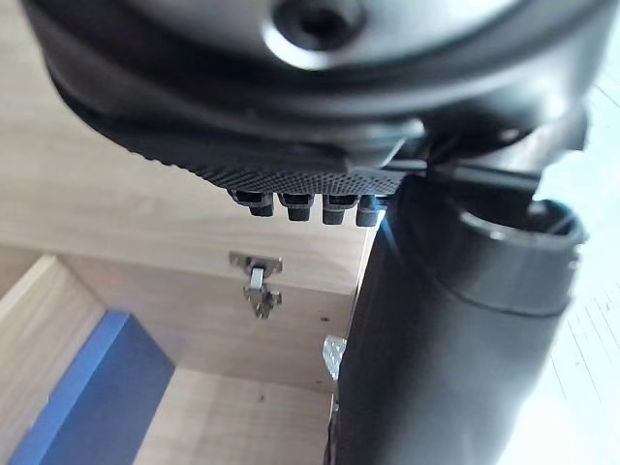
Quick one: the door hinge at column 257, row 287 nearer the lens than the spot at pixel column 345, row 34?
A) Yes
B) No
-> B
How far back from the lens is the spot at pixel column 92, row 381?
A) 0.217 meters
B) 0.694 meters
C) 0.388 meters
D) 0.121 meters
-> C
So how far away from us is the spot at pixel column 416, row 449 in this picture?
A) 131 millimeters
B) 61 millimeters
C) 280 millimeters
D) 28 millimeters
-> B
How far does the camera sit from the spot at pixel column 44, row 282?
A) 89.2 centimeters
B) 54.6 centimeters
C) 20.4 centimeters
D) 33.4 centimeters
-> D
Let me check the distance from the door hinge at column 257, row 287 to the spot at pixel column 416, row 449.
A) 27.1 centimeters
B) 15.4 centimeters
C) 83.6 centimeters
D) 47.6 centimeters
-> A
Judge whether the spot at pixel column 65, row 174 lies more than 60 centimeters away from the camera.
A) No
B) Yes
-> A
